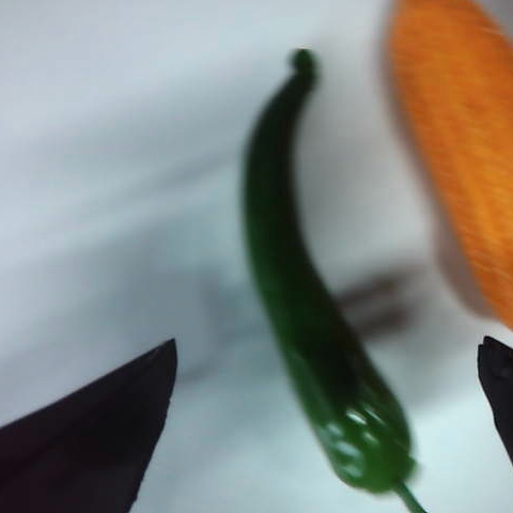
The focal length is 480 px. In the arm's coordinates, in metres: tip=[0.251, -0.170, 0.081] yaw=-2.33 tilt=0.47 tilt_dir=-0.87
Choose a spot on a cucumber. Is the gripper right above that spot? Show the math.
Cucumber: at (310, 310)
Going straight down, the gripper lands at: (325, 349)
Gap right in the image ≈ -0.005 m
Gap up in the image ≈ 0.012 m
Image right, in the arm's axes = (cos(yaw), sin(yaw)) = (cos(-2.33), sin(-2.33)) = (-0.688, -0.725)
Image up, in the arm's axes = (-sin(yaw), cos(yaw)) = (0.725, -0.688)
Move = gap right × image right + gap up × image up = -0.005 × (-0.688, -0.725) + 0.012 × (0.725, -0.688) = (0.012, -0.005) m
New position = tip + move = (0.251, -0.170) + (0.012, -0.005) = (0.263, -0.175) m
Length of the move = √(0.012² + (-0.005)²) = 0.013 m
Lined up (within 0.02 m)? 0.013 < 0.02, so yes
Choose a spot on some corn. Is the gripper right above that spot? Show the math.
Corn: at (508, 183)
Going straight down, the gripper lands at: (325, 349)
Gap right in the image ≈ 0.058 m
Gap up in the image ≈ 0.052 m
Image right, in the arm's axes = (cos(yaw), sin(yaw)) = (cos(-2.33), sin(-2.33)) = (-0.688, -0.725)
Image up, in the arm's axes = (-sin(yaw), cos(yaw)) = (0.725, -0.688)
Move = gap right × image right + gap up × image up = 0.058 × (-0.688, -0.725) + 0.052 × (0.725, -0.688) = (-0.002, -0.078) m
New position = tip + move = (0.251, -0.170) + (-0.002, -0.078) = (0.249, -0.248) m
Length of the move = √((-0.002)² + (-0.078)²) = 0.078 m
Lined up (within 0.02 m)? 0.078 ≥ 0.02, so no
